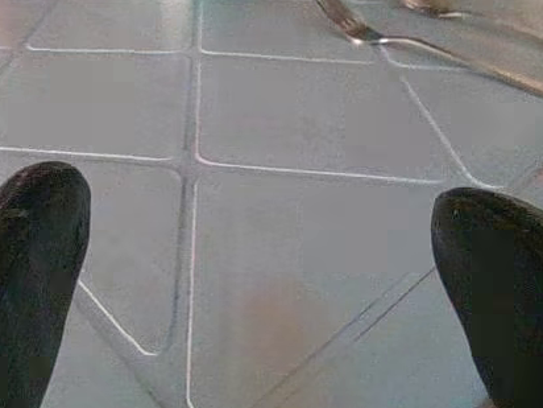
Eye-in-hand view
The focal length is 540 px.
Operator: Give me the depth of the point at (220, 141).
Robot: 22.3 cm
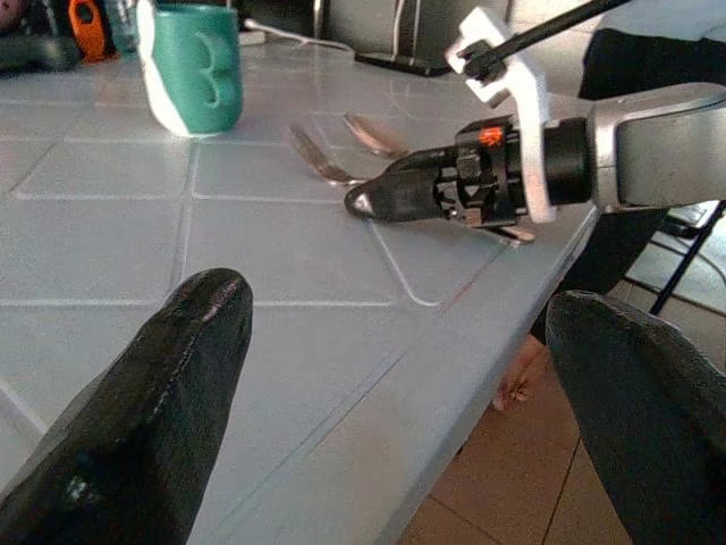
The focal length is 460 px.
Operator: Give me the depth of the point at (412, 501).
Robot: 14.7 cm
